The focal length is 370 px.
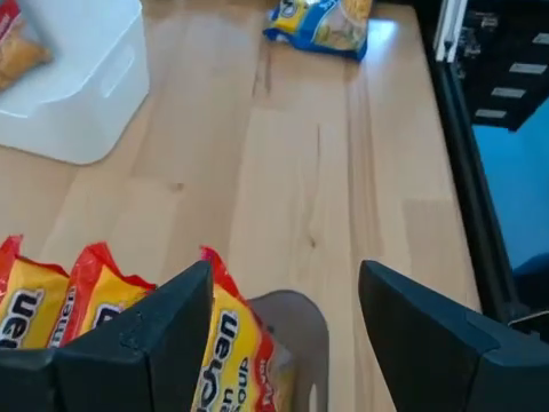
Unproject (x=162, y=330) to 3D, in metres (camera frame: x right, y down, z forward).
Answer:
(-0.020, 0.022, 0.064)

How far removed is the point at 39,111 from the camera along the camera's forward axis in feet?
0.844

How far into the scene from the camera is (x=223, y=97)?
37.1 centimetres

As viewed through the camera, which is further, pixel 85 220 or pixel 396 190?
pixel 396 190

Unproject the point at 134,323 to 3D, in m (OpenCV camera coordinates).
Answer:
(-0.026, 0.021, 0.066)

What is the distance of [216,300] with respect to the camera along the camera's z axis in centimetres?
16.0

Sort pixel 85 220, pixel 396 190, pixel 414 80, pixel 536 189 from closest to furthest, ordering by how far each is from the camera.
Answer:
pixel 85 220 < pixel 396 190 < pixel 414 80 < pixel 536 189

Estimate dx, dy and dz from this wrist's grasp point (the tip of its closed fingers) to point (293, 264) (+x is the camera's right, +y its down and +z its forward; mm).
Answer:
(11, 25, 174)

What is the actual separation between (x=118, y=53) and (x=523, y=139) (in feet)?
5.740

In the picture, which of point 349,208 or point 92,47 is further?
point 92,47

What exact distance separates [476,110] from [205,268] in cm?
63.6

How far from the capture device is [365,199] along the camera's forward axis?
1.056ft

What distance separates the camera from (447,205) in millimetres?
328

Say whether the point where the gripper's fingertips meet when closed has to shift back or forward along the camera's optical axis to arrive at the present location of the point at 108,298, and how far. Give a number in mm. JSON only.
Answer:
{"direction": "forward", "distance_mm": 47}

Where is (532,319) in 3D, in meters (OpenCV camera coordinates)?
(0.161, 0.071, 0.240)

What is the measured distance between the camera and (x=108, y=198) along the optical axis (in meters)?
0.298

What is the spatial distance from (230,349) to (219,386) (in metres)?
0.016

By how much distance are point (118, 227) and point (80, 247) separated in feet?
0.104

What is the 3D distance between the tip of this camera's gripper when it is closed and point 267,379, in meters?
0.110

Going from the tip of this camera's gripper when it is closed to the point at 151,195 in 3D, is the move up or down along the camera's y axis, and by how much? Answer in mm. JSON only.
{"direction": "up", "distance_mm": 29}

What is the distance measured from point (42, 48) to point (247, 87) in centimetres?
20.6

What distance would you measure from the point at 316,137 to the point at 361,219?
0.302 feet

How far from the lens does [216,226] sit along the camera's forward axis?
0.295 m

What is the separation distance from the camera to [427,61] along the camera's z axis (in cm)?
43.6

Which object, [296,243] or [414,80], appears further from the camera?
[414,80]

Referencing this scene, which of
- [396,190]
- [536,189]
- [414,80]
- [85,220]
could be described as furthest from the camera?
[536,189]

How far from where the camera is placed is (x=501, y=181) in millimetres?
1462
